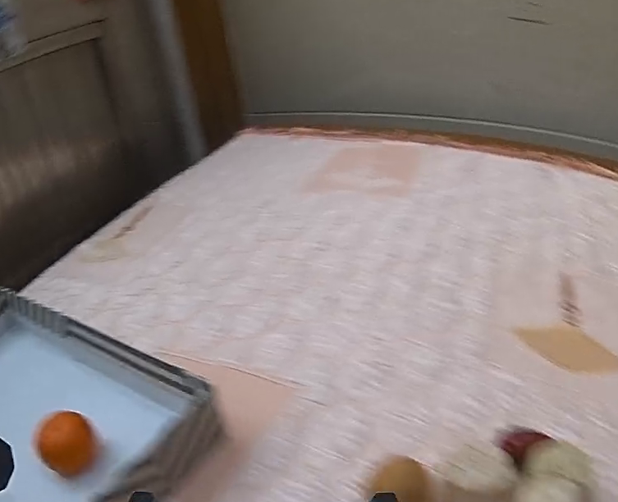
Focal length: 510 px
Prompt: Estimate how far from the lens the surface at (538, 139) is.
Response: 26.4 inches.

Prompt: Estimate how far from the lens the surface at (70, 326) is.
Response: 11.1 inches.

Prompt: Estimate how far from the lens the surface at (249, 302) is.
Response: 13.3 inches.

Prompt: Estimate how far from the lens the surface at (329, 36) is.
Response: 29.1 inches.

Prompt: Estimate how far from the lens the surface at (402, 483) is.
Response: 7.1 inches.

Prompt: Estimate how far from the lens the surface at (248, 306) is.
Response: 13.1 inches.

